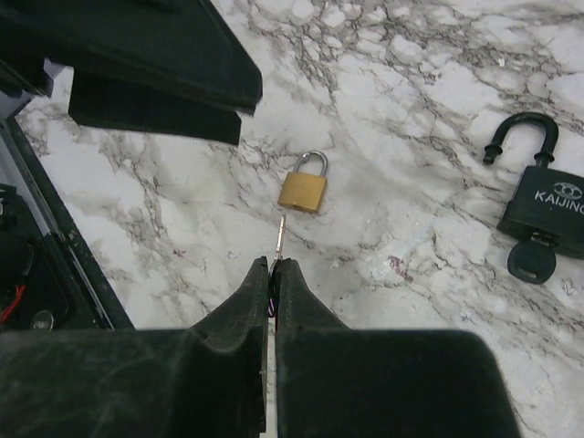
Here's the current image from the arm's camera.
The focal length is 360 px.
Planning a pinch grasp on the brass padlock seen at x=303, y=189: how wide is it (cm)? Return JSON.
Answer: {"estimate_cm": 3.6}
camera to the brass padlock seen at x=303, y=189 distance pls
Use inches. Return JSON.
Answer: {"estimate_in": 12.1}
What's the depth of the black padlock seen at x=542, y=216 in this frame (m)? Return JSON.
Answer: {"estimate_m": 0.231}
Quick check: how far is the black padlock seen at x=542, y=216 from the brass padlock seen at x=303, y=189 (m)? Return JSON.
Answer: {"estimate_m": 0.174}
